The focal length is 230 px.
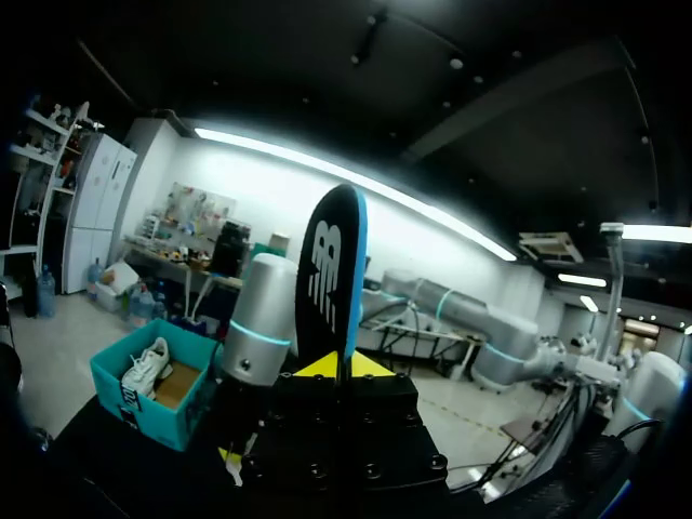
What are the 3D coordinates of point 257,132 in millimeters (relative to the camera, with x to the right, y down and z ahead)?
(-1203, -1797, 2544)

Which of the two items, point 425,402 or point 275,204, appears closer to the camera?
point 425,402

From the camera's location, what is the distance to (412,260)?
359.5 centimetres

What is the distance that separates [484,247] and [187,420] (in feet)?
15.63

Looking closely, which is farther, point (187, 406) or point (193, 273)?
point (193, 273)

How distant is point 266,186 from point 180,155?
1693 millimetres

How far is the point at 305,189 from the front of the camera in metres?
3.15

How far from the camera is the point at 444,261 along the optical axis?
148.67 inches

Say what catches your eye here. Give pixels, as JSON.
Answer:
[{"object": "insole", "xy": [333, 281]}, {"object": "shoebox", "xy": [152, 378]}]

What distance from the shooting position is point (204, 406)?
491 millimetres

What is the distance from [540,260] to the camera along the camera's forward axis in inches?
125.02

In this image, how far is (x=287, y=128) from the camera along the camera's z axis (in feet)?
8.69

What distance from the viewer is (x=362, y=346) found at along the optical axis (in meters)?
3.49

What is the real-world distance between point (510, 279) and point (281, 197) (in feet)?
16.23

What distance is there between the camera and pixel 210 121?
2.30 meters

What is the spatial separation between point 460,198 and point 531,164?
4.925 ft

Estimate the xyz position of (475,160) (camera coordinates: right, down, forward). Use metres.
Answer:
(1.826, -1.490, 2.632)

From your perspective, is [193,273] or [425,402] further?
[193,273]
